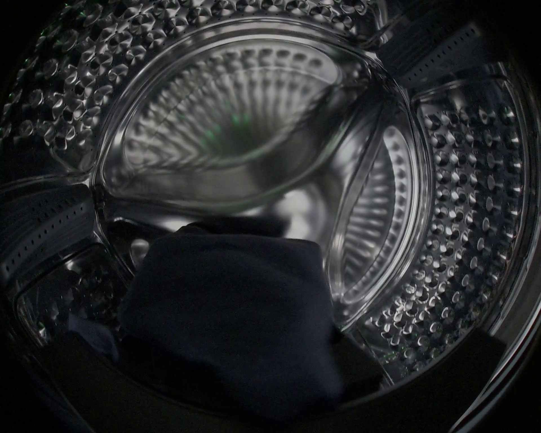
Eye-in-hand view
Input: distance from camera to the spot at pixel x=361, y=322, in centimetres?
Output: Looks like 19.6 centimetres.
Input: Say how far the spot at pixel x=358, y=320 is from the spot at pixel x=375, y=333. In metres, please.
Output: Best guess: 0.038 metres.
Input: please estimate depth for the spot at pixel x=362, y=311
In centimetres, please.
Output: 20.3 centimetres.
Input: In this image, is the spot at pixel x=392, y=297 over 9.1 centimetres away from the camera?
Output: yes
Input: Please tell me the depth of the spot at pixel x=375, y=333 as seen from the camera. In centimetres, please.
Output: That's 17.0 centimetres.
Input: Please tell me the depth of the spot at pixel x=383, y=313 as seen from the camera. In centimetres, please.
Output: That's 18.2 centimetres.
